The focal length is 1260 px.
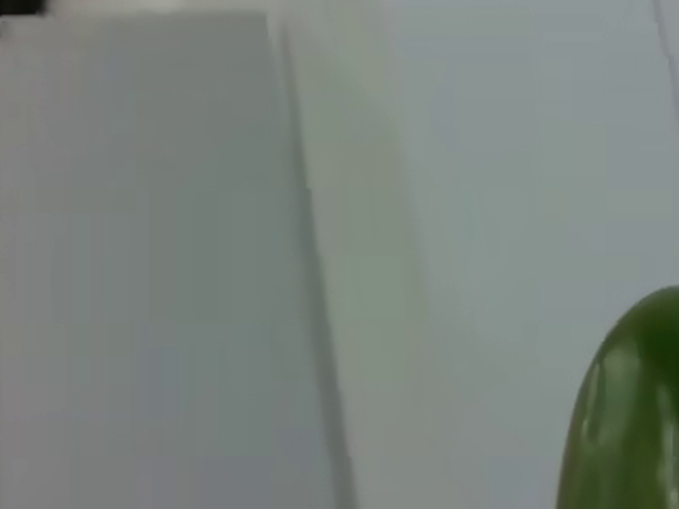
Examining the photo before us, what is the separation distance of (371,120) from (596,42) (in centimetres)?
47.2

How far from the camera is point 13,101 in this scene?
4.898 ft

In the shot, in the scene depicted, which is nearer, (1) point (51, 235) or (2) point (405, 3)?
(2) point (405, 3)

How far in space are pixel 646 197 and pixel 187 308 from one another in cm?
81.3

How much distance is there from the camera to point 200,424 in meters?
1.433

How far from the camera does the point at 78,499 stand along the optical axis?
1.391 m

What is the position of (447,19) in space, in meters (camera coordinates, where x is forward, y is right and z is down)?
(0.993, 0.084, -0.183)

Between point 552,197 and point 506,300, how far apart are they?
113 millimetres

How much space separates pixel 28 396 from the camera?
1410mm

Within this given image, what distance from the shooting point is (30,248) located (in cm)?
145.2

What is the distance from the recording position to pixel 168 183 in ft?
4.909

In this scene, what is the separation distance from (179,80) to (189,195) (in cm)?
14.2

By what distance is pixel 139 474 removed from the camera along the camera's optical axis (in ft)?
4.620

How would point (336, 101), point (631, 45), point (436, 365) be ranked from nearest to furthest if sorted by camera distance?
point (631, 45), point (436, 365), point (336, 101)

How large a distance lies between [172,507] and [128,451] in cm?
7.9

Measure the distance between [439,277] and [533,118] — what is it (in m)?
0.228

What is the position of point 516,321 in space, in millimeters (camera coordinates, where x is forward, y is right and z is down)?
(920, 130, 49)

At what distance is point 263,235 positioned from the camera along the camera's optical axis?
58.95 inches

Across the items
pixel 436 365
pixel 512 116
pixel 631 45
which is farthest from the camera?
pixel 436 365

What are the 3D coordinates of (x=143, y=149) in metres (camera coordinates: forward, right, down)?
(1.502, -0.227, -0.122)

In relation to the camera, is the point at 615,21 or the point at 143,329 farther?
the point at 143,329

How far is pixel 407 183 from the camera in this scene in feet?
3.661

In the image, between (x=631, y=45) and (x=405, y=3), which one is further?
(x=405, y=3)
